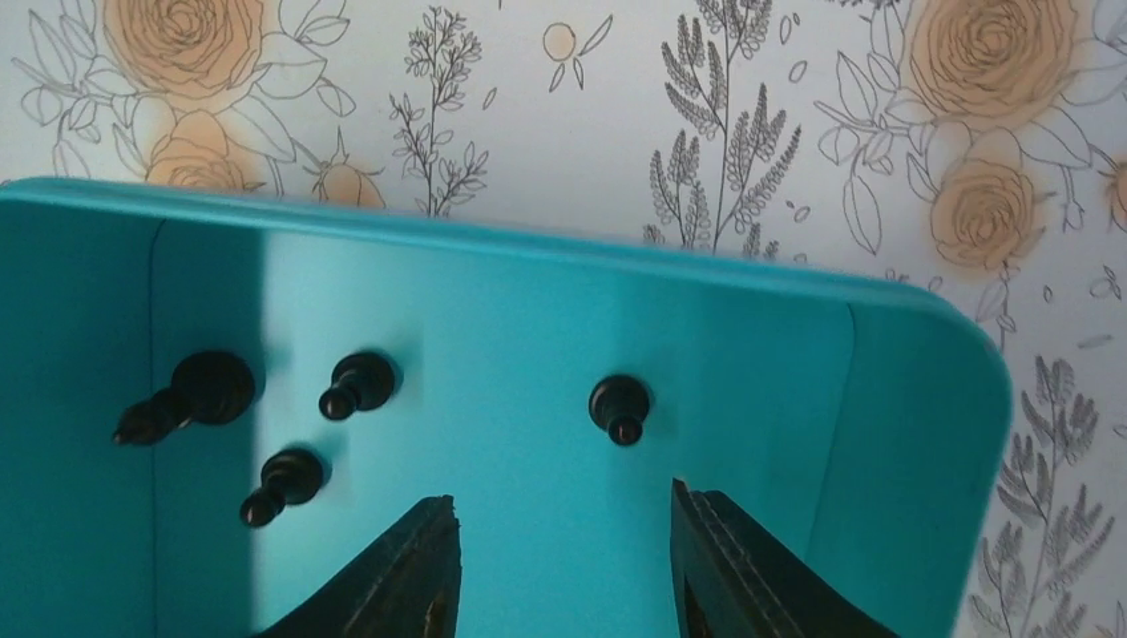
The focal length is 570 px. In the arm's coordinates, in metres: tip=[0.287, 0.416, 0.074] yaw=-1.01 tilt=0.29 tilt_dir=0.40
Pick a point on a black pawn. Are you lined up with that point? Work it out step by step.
Black pawn: pixel (615, 404)
Going straight down, the gripper lands at: (570, 417)
Error right in the picture ~ 0.011 m
Error up in the picture ~ 0.007 m
Picture right, in the arm's axes = (cos(yaw), sin(yaw)) = (cos(-1.01), sin(-1.01)) = (0.532, -0.847)
Picture up, in the arm's axes = (-sin(yaw), cos(yaw)) = (0.847, 0.532)
Move = error right * picture right + error up * picture up = 0.011 * (0.532, -0.847) + 0.007 * (0.847, 0.532) = (0.012, -0.006) m
Goal = tip + move = (0.287, 0.416) + (0.012, -0.006) = (0.299, 0.410) m
Length of the move = sqrt(0.012**2 + (-0.006)**2) = 0.013 m
Lined up (within 0.02 m)? 0.013 < 0.02, so yes
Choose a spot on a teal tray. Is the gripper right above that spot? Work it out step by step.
Teal tray: pixel (827, 382)
Going straight down, the gripper lands at: (570, 417)
Error right in the picture ~ 0.067 m
Error up in the picture ~ 0.010 m
Picture right, in the arm's axes = (cos(yaw), sin(yaw)) = (cos(-1.01), sin(-1.01)) = (0.532, -0.847)
Picture up, in the arm's axes = (-sin(yaw), cos(yaw)) = (0.847, 0.532)
Move = error right * picture right + error up * picture up = 0.067 * (0.532, -0.847) + 0.010 * (0.847, 0.532) = (0.044, -0.051) m
Goal = tip + move = (0.287, 0.416) + (0.044, -0.051) = (0.331, 0.365) m
Length of the move = sqrt(0.044**2 + (-0.051)**2) = 0.067 m
Lined up (within 0.02 m)? 0.067 >= 0.02, so no
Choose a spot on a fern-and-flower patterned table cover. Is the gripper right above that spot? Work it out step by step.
Fern-and-flower patterned table cover: pixel (881, 138)
Going straight down, the gripper lands at: (570, 417)
Error right in the picture ~ 0.078 m
Error up in the picture ~ 0.071 m
Picture right, in the arm's axes = (cos(yaw), sin(yaw)) = (cos(-1.01), sin(-1.01)) = (0.532, -0.847)
Picture up, in the arm's axes = (-sin(yaw), cos(yaw)) = (0.847, 0.532)
Move = error right * picture right + error up * picture up = 0.078 * (0.532, -0.847) + 0.071 * (0.847, 0.532) = (0.102, -0.028) m
Goal = tip + move = (0.287, 0.416) + (0.102, -0.028) = (0.389, 0.388) m
Length of the move = sqrt(0.102**2 + (-0.028)**2) = 0.106 m
Lined up (within 0.02 m)? 0.106 >= 0.02, so no
